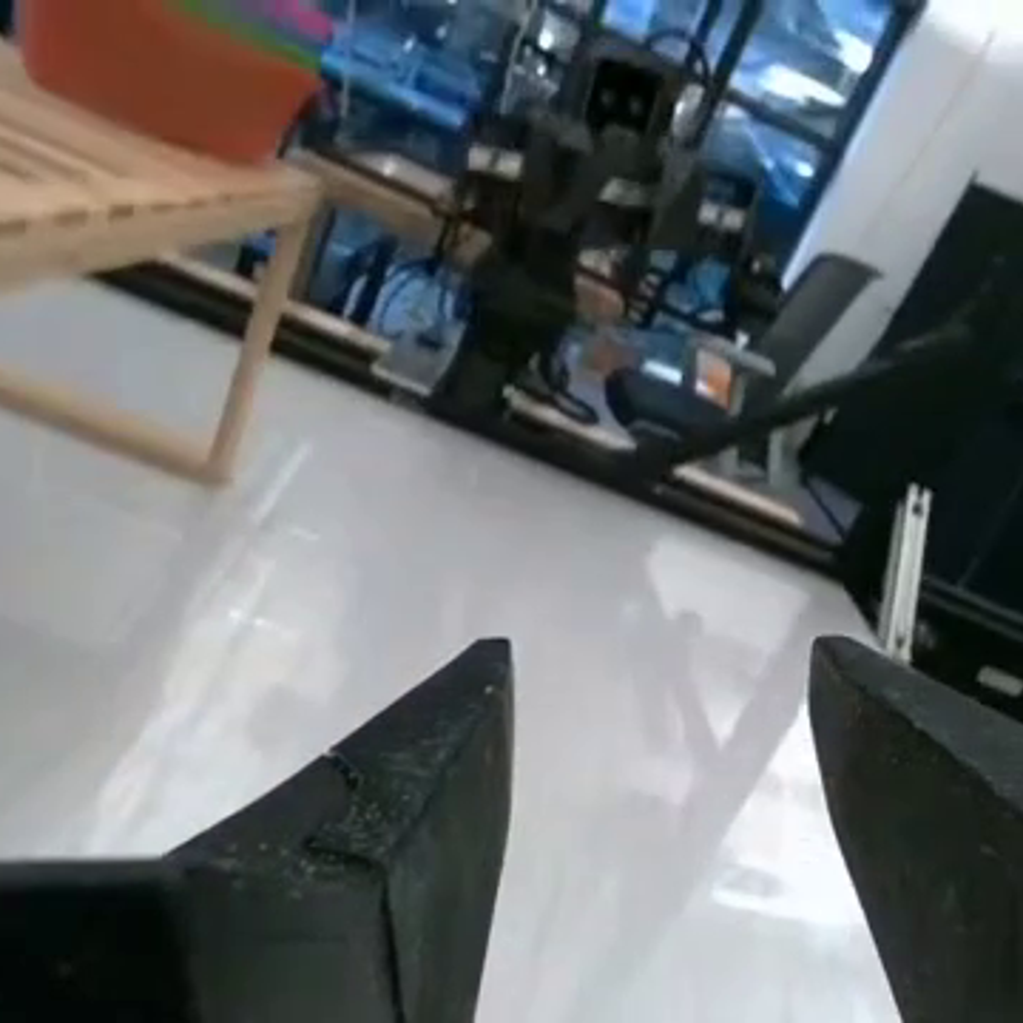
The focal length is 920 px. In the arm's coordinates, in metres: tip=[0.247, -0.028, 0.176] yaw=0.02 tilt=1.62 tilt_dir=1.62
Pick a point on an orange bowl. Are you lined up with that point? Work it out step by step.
Orange bowl: at (120, 55)
Spot straight below the gripper: below the picture
Gap right in the picture ≈ -0.221 m
Gap up in the picture ≈ 0.286 m
Picture right, in the arm's axes = (cos(yaw), sin(yaw)) = (cos(0.02), sin(0.02)) = (1.000, 0.020)
Picture up, in the arm's axes = (-sin(yaw), cos(yaw)) = (-0.020, 1.000)
Move = gap right × picture right + gap up × picture up = -0.221 × (1.000, 0.020) + 0.286 × (-0.020, 1.000) = (-0.227, 0.282) m
Target = tip + move = (0.247, -0.028) + (-0.227, 0.282) = (0.020, 0.254) m
Length of the move = √((-0.227)² + 0.282²) = 0.362 m
Lined up (within 0.02 m)? 0.362 ≥ 0.02, so no
